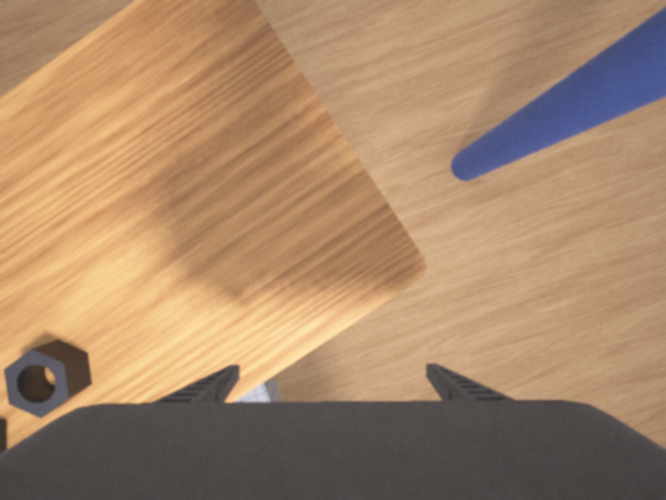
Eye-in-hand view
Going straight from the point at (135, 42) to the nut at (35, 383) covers 23.4 centimeters.
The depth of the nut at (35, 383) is 22.1 centimeters.
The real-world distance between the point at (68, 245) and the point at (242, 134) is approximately 13.9 centimeters.
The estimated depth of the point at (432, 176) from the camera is 99.1 centimeters.
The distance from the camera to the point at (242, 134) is 22.1 centimeters.
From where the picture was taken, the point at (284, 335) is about 22.6 centimeters away.
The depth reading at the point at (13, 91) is 22.3 centimeters.
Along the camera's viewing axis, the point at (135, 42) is 22.0 centimeters out.
